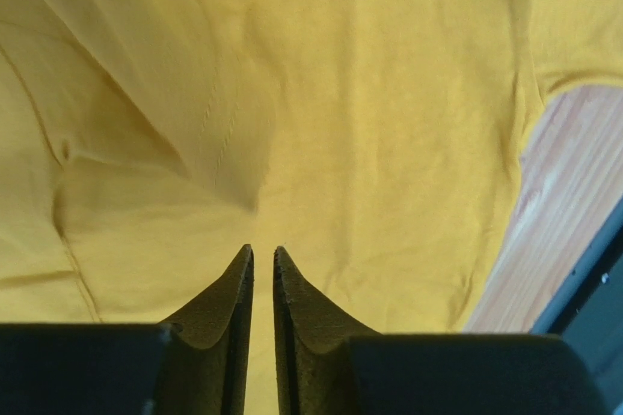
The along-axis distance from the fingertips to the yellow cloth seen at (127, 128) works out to 3.7 centimeters.
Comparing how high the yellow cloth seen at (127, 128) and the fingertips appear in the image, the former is higher.
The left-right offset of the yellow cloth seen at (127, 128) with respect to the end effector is 5.2 centimeters left.
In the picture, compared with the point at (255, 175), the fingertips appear lower.
